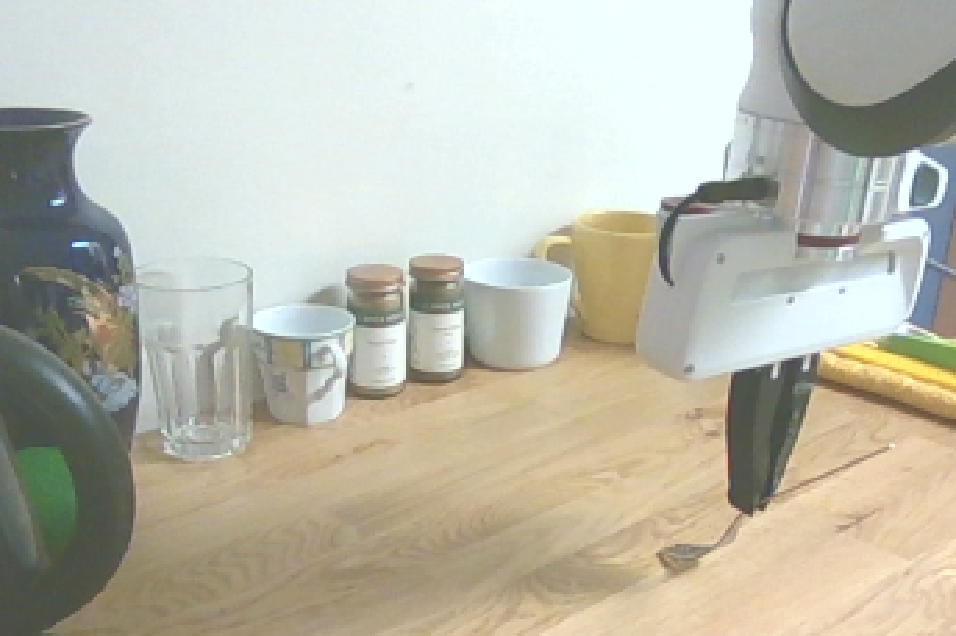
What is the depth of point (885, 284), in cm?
61.8
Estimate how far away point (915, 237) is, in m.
0.614
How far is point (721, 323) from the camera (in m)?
0.540
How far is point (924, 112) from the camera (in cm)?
39.9
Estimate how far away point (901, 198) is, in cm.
55.9
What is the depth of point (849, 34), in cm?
39.7
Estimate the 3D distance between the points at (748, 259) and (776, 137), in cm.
6.0
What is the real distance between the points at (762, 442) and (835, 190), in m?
0.151
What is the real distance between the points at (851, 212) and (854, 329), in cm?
9.8
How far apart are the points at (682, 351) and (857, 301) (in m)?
0.137
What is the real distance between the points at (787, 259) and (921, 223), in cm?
9.9
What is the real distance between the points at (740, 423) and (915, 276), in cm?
13.6
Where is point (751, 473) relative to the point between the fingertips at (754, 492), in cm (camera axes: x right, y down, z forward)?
-0.5, -1.2, -1.8
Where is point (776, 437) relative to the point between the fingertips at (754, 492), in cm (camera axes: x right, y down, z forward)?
0.7, -3.3, -2.6
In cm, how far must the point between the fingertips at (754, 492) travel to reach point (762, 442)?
4.4
